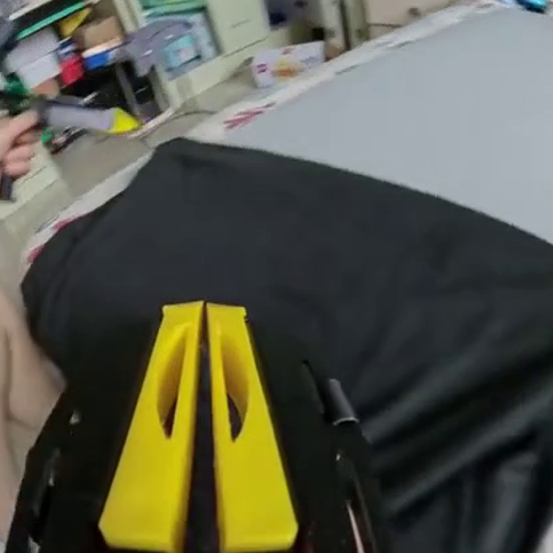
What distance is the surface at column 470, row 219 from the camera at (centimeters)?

26.5 cm

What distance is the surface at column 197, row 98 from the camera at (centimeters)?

210.7 cm

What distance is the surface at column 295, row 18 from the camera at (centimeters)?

257.2 cm

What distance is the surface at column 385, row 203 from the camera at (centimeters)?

29.4 cm

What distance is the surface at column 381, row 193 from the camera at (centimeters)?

30.2 cm

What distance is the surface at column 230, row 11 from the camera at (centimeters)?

202.1 cm

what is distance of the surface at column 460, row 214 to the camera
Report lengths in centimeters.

27.0 cm

